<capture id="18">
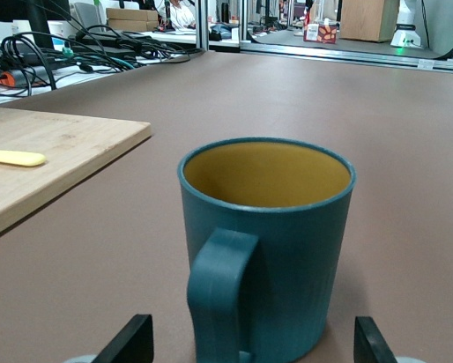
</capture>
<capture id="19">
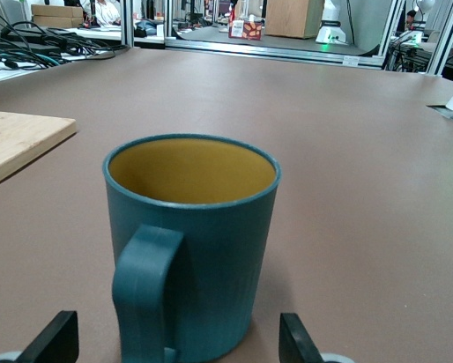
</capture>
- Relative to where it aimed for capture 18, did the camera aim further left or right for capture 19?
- Right.
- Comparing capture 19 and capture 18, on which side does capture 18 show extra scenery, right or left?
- Left.
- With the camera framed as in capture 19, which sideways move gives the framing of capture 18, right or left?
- Left.
